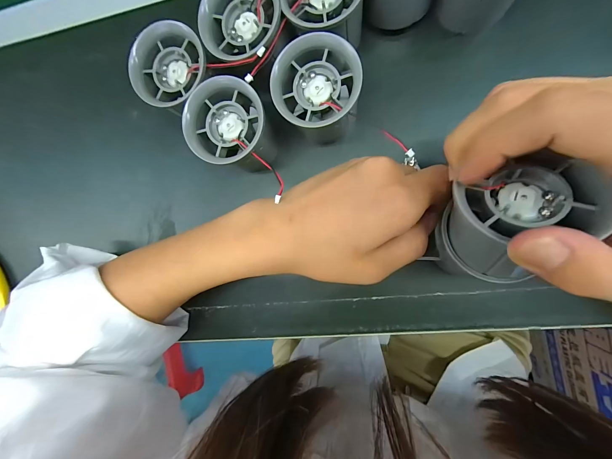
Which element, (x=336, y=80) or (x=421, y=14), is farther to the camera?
(x=421, y=14)

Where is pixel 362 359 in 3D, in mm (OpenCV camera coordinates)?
(67, 152, 327)

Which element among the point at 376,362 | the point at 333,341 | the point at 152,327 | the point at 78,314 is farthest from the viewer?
the point at 333,341

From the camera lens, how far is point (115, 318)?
172mm

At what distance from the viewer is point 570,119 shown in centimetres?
8.3

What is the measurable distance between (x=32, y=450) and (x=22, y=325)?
0.224ft

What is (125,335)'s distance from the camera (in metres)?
0.176

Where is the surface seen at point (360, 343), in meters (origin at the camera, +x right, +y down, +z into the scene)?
(0.067, 0.139, 0.340)

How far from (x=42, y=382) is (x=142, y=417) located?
0.195 feet

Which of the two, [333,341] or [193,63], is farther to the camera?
[333,341]

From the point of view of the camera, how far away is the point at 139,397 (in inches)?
7.23

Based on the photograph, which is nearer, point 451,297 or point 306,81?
point 306,81

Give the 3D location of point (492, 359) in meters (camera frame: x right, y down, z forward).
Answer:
(0.217, 0.151, 0.325)

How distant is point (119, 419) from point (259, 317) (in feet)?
0.348

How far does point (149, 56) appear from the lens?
0.645 ft

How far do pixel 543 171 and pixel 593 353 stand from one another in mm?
722

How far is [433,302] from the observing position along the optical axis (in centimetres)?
20.8

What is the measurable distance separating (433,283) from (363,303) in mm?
55

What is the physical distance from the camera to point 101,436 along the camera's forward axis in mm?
154

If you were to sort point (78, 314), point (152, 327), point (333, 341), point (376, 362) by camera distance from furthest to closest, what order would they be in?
1. point (333, 341)
2. point (376, 362)
3. point (152, 327)
4. point (78, 314)

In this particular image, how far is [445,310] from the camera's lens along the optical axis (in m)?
0.207

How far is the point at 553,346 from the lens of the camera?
0.694 meters

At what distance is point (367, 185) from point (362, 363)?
25.9 centimetres
